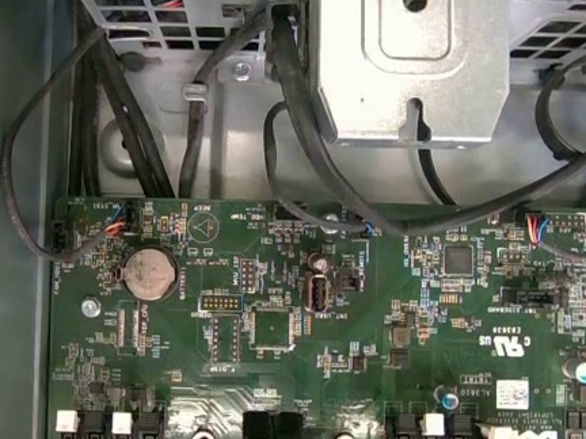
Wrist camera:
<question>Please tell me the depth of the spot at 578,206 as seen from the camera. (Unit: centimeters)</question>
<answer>Roughly 24.0 cm.</answer>
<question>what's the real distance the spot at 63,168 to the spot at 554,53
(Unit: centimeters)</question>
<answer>Roughly 20.6 cm.</answer>
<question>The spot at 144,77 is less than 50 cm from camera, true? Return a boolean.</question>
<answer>True</answer>
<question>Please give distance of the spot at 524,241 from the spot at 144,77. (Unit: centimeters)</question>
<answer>Roughly 17.3 cm.</answer>
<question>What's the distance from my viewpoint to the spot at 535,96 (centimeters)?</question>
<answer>Roughly 24.4 cm.</answer>
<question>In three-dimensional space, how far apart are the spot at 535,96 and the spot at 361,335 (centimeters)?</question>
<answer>Roughly 12.9 cm.</answer>
